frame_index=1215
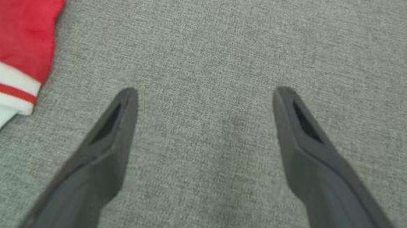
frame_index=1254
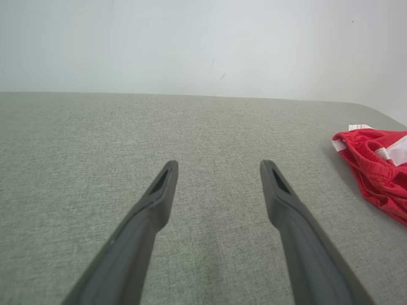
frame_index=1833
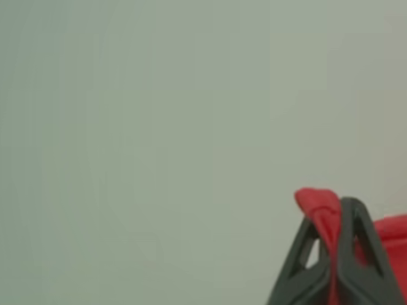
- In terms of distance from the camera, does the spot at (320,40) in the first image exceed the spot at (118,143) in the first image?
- yep
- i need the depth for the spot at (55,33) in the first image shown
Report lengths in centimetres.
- The spot at (55,33) in the first image shown sits about 16.0 cm away.
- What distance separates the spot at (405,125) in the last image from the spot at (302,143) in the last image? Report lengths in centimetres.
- Around 13.0 cm.
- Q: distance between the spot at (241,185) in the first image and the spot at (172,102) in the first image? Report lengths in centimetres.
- Just about 4.7 cm.
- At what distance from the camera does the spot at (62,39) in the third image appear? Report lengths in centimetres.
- 43.2 cm from the camera.
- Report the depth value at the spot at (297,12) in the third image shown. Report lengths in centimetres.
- Roughly 45.3 cm.
